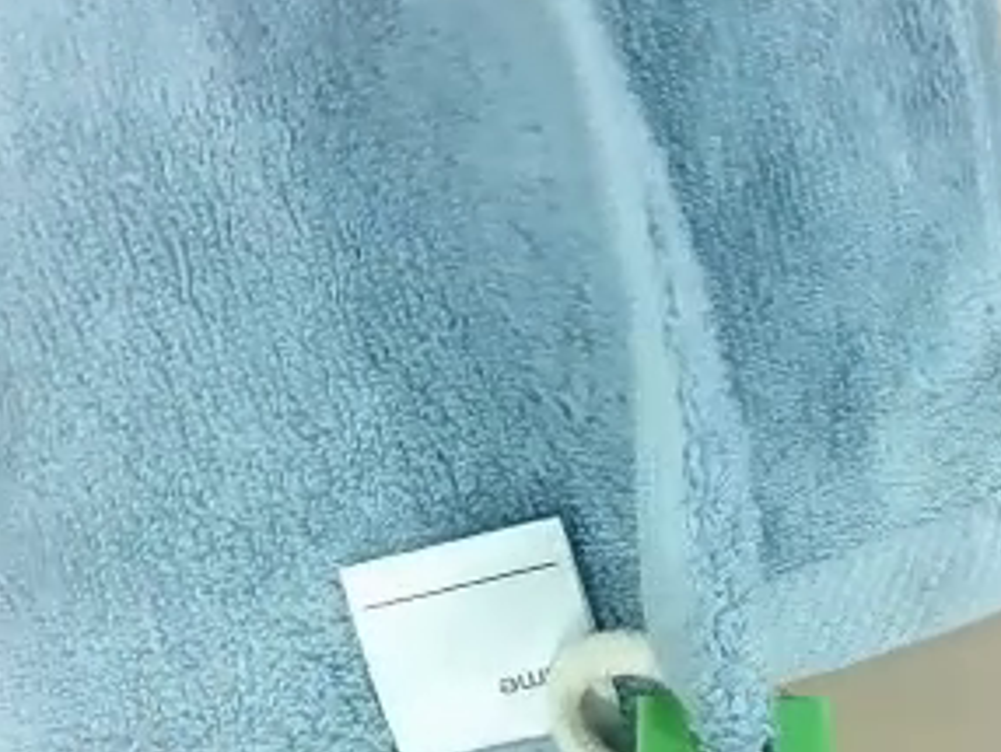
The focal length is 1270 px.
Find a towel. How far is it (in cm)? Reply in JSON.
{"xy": [376, 78], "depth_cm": 16.2}
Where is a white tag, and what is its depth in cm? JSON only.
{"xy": [467, 620], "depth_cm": 18.8}
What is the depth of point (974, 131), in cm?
18.1
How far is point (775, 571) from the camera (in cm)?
19.6
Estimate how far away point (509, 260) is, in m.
0.173
